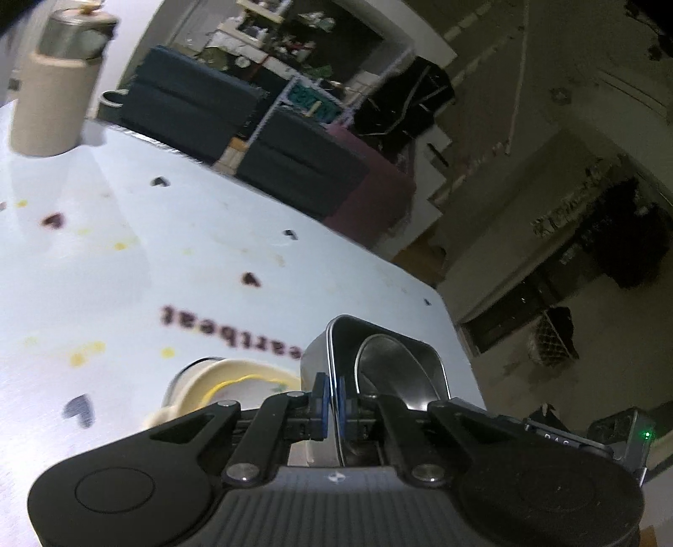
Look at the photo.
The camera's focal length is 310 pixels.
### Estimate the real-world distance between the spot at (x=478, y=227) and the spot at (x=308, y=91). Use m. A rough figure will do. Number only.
2.0

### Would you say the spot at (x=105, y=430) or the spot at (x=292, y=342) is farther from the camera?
spot at (x=292, y=342)

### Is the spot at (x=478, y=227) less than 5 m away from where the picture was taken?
Yes.

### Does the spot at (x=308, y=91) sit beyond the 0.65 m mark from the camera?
Yes.

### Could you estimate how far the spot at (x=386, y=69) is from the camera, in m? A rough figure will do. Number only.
1.5

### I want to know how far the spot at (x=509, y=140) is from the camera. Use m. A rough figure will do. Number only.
1.8

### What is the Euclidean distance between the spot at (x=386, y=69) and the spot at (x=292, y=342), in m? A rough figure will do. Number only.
1.8

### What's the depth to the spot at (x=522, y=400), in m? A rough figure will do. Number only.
2.0

